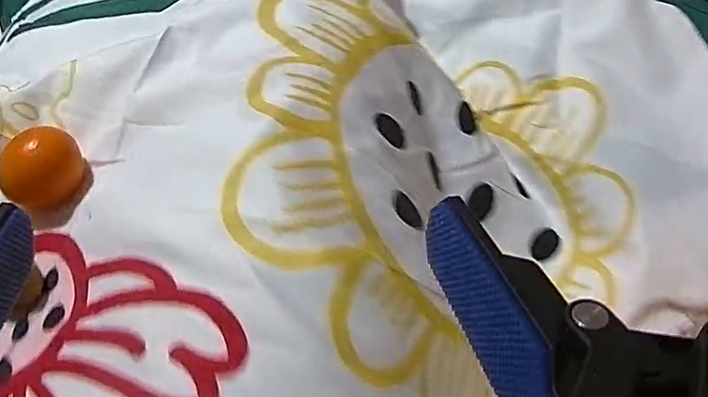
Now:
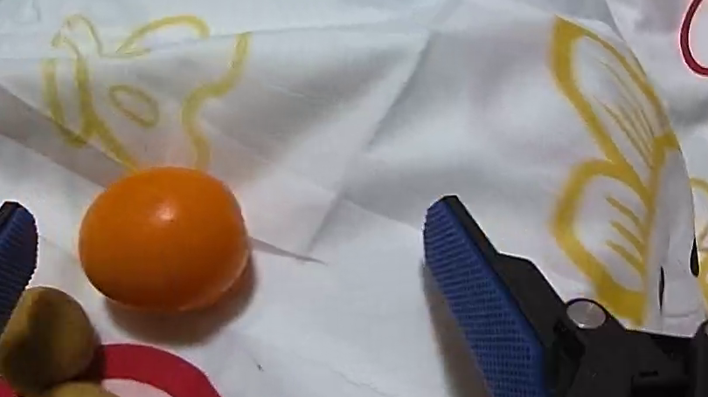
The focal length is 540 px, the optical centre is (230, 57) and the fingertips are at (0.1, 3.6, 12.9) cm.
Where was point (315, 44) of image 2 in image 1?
[114, 53]
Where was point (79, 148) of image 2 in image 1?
out of view
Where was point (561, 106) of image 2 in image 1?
[259, 35]
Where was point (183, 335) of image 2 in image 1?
[59, 220]
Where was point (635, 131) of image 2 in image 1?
[332, 35]
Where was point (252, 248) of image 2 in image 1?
[89, 164]
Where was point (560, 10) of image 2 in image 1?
out of view
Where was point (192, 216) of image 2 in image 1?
[45, 143]
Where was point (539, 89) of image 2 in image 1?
[245, 31]
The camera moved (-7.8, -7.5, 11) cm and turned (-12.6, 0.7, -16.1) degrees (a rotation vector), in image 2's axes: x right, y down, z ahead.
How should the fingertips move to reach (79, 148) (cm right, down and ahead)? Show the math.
In image 1: out of view, so can't triangulate
Depth by eye ≈ 14.4 cm
Right of the camera ≈ -4.2 cm
Down from the camera ≈ 2.5 cm
From the fingertips = (right, down, depth) - fingertips = (-4.2, 2.5, 14.4) - (0.1, 3.6, 12.9) = (-4.3, -1.1, 1.5) cm
Is that point where the fingertips would close? no
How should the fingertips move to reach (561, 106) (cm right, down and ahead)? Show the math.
In image 1: (259, 35)
Lens distortion: too large to triangulate
Depth by eye ≈ 14.0 cm
Right of the camera ≈ 10.0 cm
Down from the camera ≈ 1.5 cm
From the fingertips = (right, down, depth) - fingertips = (10.0, 1.5, 14.0) - (0.1, 3.6, 12.9) = (9.9, -2.1, 1.1) cm
Is that point where the fingertips would close? no
